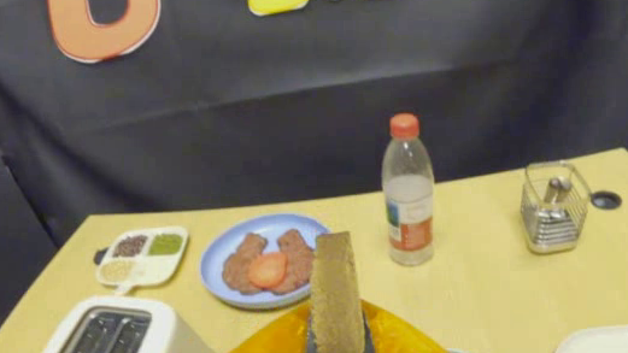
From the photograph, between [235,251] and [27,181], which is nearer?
[235,251]

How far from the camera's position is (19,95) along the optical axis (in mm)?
712

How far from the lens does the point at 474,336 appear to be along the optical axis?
14.99 inches

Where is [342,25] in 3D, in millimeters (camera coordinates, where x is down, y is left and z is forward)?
(-324, -51, 679)

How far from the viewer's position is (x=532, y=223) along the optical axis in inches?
18.75

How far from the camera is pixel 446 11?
64.5 centimetres

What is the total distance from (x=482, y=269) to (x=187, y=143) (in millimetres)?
632

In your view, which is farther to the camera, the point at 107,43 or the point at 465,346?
the point at 107,43

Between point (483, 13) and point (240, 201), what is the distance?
690mm

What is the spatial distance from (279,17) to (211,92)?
217mm

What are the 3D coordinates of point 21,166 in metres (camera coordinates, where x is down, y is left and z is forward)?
(0.002, 0.776, 0.802)

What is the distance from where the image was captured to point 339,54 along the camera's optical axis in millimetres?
706

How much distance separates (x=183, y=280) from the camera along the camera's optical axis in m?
0.571

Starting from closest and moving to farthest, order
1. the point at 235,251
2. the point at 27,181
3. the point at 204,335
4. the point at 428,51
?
the point at 204,335
the point at 235,251
the point at 428,51
the point at 27,181

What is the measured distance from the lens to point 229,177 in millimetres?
837

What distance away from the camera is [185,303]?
0.522 metres

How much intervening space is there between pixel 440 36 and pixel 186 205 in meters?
0.695

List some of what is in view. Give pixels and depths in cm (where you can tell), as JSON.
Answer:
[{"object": "wire holder", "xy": [553, 209]}, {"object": "water bottle", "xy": [408, 189]}, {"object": "blue plate", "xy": [216, 269], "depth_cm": 56.9}]
